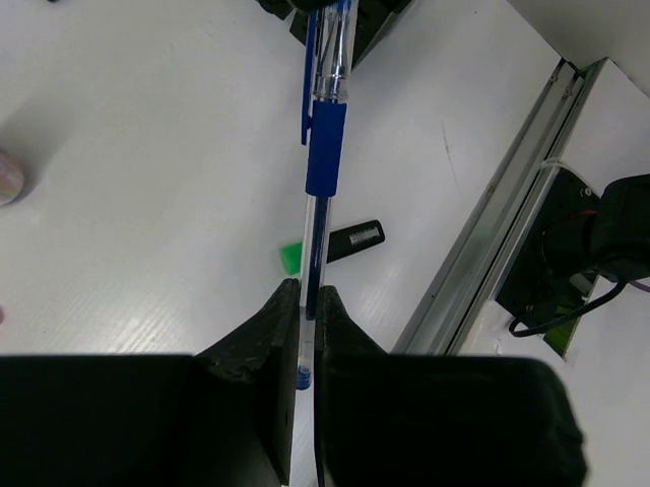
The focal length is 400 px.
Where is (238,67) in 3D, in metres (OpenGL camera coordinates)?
(-0.084, 0.173, -0.382)

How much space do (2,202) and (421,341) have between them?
0.383 m

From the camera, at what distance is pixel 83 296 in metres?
0.317

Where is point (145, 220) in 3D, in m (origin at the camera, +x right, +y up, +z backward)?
(-0.153, 0.023, -0.339)

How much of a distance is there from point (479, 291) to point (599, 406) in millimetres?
209

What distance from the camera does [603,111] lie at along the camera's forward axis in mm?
525

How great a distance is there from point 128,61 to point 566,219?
479 mm

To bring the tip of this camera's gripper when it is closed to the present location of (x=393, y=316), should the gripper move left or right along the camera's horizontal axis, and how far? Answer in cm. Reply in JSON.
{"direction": "right", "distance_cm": 7.5}

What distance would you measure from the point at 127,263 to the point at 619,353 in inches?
22.15

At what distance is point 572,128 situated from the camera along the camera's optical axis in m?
0.504

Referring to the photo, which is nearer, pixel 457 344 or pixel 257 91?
pixel 257 91

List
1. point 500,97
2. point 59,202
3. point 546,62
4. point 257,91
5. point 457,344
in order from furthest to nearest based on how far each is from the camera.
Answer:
point 546,62
point 500,97
point 457,344
point 257,91
point 59,202

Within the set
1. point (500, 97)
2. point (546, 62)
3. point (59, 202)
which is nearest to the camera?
point (59, 202)

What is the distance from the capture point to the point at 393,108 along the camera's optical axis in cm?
43.2

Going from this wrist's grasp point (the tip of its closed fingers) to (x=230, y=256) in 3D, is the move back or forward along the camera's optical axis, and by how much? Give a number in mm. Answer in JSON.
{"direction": "forward", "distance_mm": 208}

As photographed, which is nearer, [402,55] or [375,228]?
[375,228]

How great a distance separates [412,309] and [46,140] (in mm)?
363

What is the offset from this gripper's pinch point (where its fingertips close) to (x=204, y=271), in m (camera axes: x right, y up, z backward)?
(-0.099, -0.005, -0.199)

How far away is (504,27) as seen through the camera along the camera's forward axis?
50.0cm

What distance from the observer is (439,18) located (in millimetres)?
468

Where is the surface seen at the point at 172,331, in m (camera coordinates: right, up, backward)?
(-0.129, -0.071, -0.334)

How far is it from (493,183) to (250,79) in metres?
0.294

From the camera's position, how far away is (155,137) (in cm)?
35.0

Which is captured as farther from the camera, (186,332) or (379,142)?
(379,142)

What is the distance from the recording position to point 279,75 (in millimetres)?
395

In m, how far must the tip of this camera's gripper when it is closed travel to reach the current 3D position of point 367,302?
0.251

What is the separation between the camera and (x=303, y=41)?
0.400 metres
